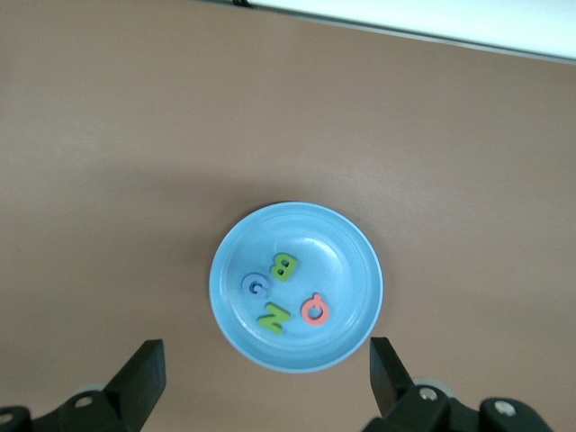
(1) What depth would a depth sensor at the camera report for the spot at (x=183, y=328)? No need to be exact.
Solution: I'd say 43 cm.
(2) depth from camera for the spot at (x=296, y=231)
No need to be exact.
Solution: 41 cm.
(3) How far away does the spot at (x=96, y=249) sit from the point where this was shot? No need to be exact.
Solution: It's roughly 43 cm from the lens.
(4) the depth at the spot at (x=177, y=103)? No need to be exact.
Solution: Around 41 cm.
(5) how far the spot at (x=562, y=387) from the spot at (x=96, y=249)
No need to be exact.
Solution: It comes to 59 cm.
